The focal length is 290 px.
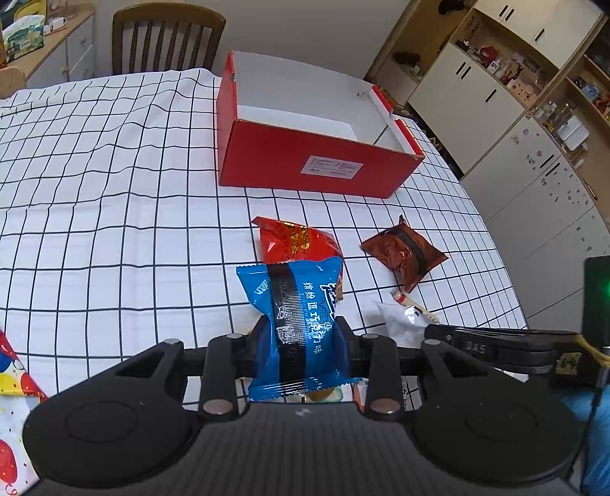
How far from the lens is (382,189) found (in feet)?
1.424

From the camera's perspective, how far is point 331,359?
13.8cm

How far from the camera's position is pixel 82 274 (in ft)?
0.762

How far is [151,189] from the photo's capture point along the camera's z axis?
1.023 feet

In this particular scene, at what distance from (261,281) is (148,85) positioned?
48.7 centimetres

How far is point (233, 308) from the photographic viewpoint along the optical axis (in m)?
0.282

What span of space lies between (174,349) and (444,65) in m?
2.806

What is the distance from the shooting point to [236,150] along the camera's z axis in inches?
11.87

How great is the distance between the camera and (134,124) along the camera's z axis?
34.2 centimetres

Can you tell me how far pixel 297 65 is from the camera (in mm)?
407

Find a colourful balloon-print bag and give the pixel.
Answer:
[15,412]

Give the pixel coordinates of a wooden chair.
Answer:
(170, 12)

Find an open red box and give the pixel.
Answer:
(316,160)

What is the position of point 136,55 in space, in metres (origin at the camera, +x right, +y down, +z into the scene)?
(-0.656, -0.787, 0.780)

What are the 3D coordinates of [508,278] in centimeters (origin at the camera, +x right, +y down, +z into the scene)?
(45.8, 5.3, 50.9)

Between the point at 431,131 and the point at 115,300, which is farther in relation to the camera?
the point at 431,131

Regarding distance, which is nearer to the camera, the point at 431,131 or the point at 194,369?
the point at 194,369

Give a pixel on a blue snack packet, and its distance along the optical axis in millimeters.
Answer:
[298,305], 143 millimeters

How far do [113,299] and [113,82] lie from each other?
0.433 metres

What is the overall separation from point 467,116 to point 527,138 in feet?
1.879

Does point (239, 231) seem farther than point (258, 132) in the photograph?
Yes

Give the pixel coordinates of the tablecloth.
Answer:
[96,191]
